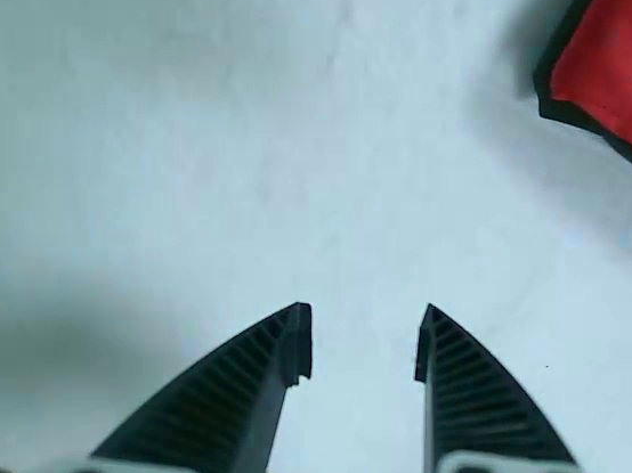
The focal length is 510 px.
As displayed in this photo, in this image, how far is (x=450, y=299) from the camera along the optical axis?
0.224 meters

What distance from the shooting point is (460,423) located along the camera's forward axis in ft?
0.288

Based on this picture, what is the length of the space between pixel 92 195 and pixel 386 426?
0.165m

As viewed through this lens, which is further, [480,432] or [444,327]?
[444,327]

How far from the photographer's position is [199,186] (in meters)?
0.215

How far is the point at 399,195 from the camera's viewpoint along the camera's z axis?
0.703 feet

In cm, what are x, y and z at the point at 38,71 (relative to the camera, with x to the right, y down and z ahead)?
(-10.7, -6.4, 20.5)

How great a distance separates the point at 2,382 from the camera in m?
0.235

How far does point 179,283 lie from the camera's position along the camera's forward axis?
22.4 centimetres

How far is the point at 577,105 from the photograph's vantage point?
176mm

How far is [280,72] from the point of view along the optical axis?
0.205 metres

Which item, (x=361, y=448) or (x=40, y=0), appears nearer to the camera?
(x=40, y=0)

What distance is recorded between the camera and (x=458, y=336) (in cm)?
11.5

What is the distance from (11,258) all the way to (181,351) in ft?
0.263

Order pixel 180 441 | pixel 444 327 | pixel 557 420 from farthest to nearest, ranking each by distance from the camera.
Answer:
1. pixel 557 420
2. pixel 444 327
3. pixel 180 441

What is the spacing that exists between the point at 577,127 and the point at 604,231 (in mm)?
56

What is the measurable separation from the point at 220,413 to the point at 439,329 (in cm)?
5.4

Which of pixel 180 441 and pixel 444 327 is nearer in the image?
pixel 180 441

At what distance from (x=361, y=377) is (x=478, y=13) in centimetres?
16.1

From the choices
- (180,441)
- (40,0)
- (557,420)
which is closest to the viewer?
(180,441)

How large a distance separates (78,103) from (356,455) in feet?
0.640

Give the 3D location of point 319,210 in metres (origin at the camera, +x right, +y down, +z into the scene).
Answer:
(0.002, -0.011, 0.216)

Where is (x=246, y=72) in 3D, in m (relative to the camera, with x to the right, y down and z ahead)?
(-0.027, -0.064, 0.205)
